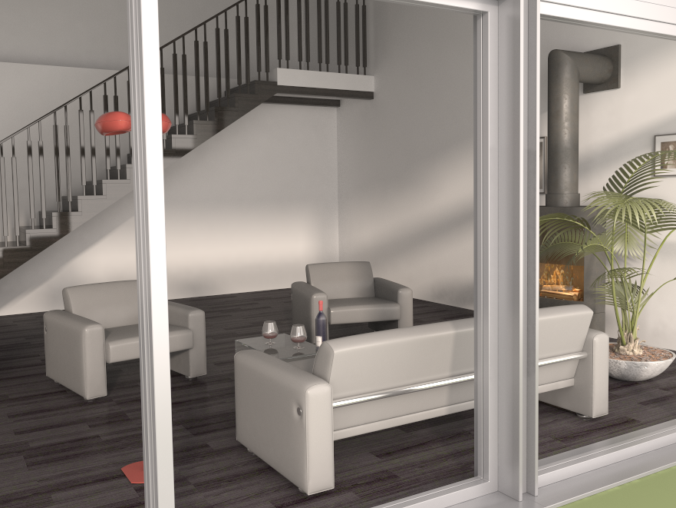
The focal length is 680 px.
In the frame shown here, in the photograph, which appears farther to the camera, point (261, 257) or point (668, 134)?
point (261, 257)

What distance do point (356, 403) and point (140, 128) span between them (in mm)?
1725

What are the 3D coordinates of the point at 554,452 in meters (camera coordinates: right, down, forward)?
(1.15, 1.05, 3.68)

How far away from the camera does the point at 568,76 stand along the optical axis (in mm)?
5940

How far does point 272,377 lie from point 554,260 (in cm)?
354

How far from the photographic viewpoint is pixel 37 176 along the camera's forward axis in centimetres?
815

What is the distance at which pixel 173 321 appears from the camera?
5.24 metres

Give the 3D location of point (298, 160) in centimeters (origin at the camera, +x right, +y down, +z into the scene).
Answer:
(-58, -138, 1001)

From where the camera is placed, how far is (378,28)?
30.3 ft

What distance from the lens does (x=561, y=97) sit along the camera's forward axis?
5.97 m

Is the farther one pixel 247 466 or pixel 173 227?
pixel 173 227

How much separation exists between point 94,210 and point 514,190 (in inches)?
228

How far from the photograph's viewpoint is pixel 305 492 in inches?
123

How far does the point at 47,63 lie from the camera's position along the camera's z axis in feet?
29.6

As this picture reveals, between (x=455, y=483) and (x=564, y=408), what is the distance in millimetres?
1477

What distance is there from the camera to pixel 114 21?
9447 mm

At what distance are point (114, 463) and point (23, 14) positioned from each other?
7.40 metres

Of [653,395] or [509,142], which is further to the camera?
[653,395]

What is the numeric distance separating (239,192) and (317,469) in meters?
6.82

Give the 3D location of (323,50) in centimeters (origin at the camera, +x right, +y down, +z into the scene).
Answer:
(-23, -316, 1051)

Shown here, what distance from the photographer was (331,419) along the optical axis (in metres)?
3.14

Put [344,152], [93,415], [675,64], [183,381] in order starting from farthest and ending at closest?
[344,152]
[675,64]
[183,381]
[93,415]

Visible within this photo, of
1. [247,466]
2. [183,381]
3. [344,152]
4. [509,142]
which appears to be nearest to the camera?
[509,142]
